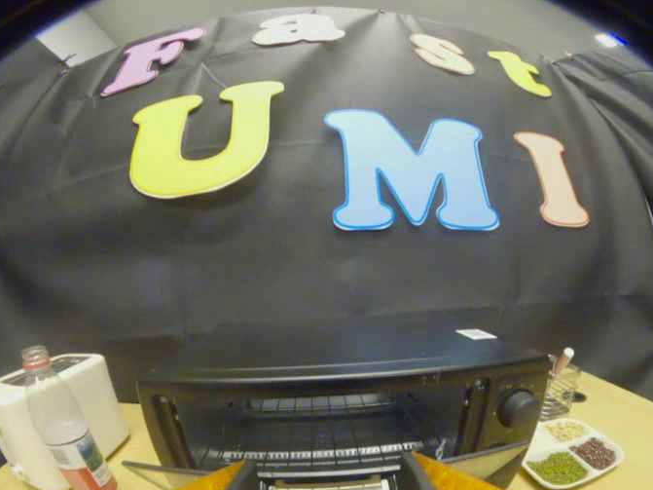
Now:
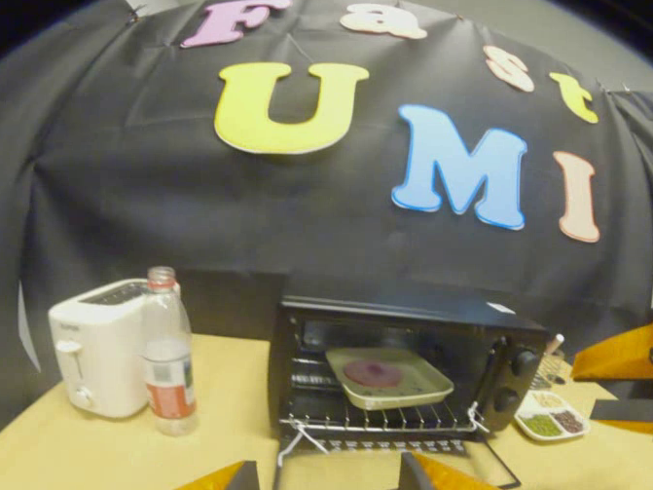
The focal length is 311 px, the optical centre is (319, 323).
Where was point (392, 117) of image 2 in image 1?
[319, 129]
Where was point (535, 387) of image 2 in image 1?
[548, 415]
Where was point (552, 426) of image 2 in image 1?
[574, 465]
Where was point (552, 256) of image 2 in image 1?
[539, 252]
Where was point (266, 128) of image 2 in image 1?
[179, 168]
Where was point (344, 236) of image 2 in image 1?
[283, 274]
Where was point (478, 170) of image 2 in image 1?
[431, 170]
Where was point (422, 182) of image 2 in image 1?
[367, 196]
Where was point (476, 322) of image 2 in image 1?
[429, 369]
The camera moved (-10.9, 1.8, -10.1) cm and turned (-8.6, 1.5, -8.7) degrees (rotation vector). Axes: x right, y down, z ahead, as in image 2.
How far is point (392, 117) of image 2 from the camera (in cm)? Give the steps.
Same point in image 1: (319, 129)
Lens distortion: too large to triangulate
Depth by eye ≈ 54.9 cm
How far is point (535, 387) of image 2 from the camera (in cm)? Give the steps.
Same point in image 1: (548, 415)
Lens distortion: too large to triangulate
Depth by eye ≈ 50.5 cm
